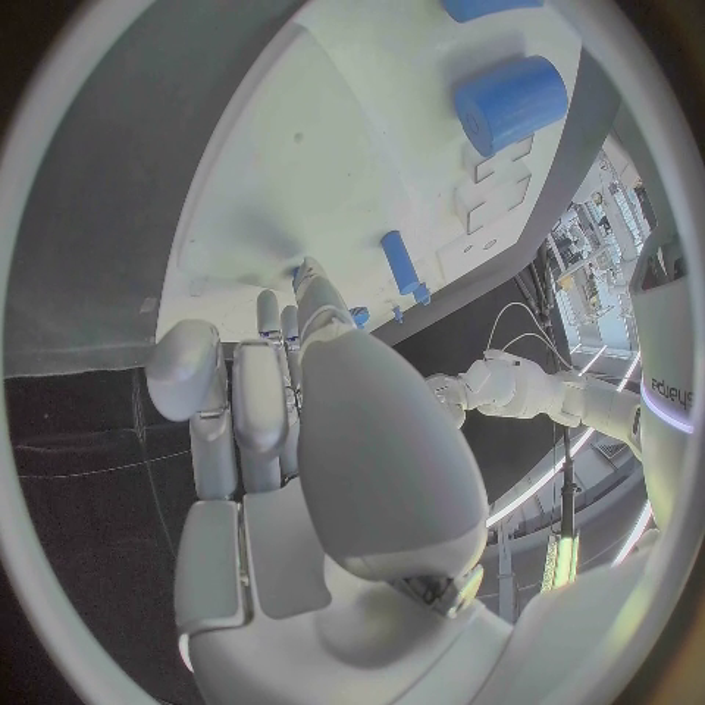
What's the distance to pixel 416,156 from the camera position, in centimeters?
9 centimeters
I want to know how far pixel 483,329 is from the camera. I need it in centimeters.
66 centimeters
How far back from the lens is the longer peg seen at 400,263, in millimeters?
135 millimeters
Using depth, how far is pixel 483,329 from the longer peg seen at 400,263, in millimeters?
725 millimeters
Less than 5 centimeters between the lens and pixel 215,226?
nope
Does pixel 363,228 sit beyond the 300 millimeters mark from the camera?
nope
